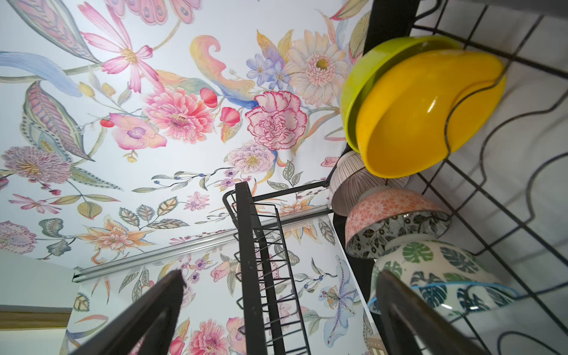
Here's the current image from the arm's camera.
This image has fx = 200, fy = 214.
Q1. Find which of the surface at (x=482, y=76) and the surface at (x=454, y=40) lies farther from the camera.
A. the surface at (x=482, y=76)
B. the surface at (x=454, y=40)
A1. B

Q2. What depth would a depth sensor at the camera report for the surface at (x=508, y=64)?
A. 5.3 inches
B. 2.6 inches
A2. A

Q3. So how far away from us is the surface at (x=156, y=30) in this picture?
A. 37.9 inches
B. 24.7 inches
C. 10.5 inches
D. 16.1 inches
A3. C

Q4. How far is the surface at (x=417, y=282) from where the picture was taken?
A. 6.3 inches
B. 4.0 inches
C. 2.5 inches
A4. A

